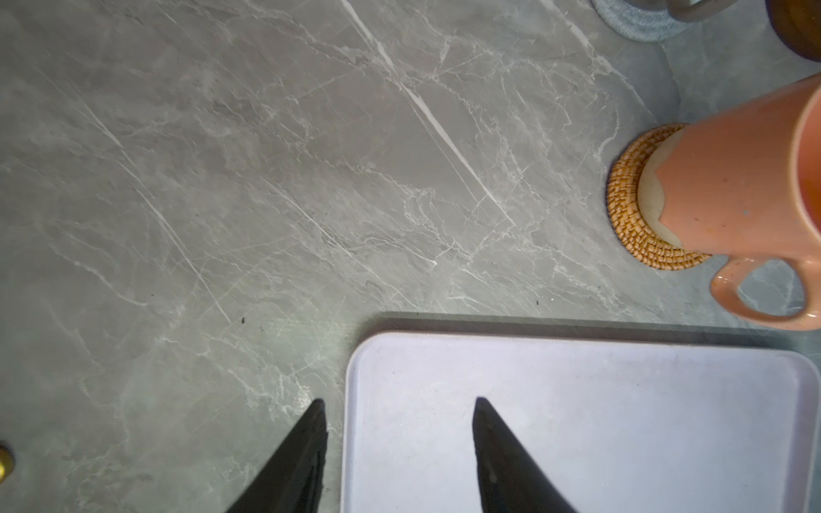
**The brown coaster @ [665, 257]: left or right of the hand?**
right

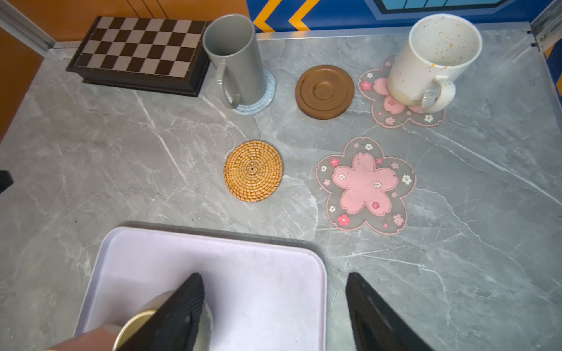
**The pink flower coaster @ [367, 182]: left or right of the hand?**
right

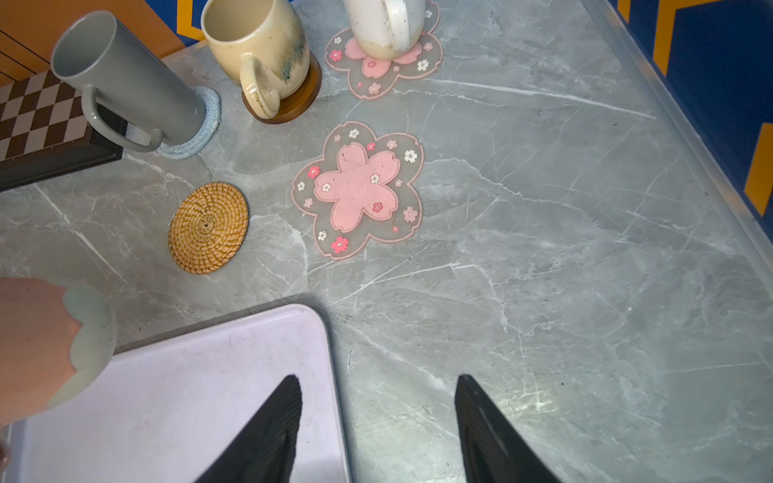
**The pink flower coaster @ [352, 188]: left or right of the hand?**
left

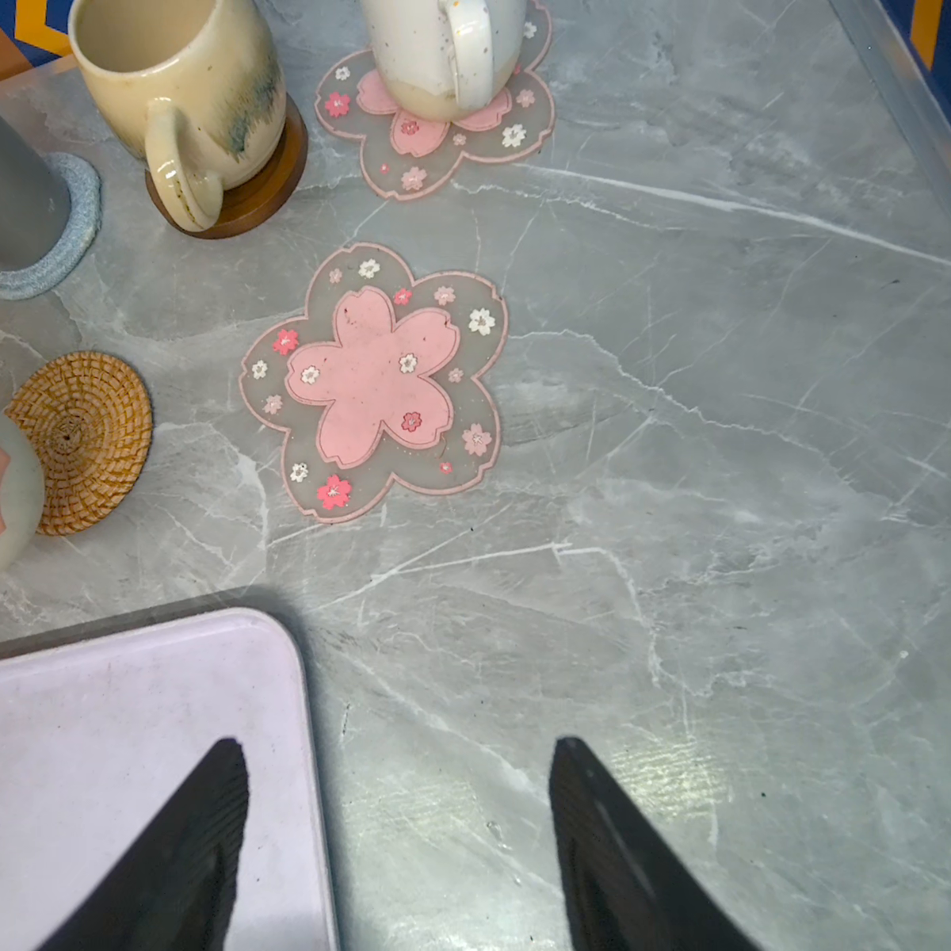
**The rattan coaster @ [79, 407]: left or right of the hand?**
left

